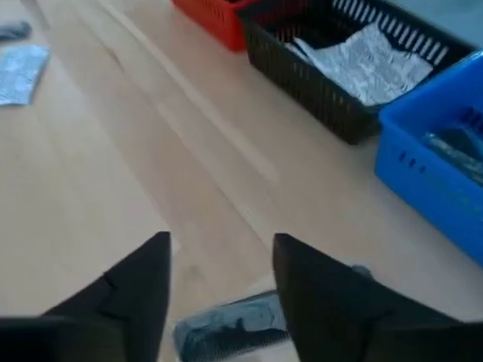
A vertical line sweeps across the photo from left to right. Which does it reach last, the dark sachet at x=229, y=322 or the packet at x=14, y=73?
the dark sachet
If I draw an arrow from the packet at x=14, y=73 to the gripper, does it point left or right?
right
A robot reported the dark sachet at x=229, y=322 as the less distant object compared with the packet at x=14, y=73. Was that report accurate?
yes
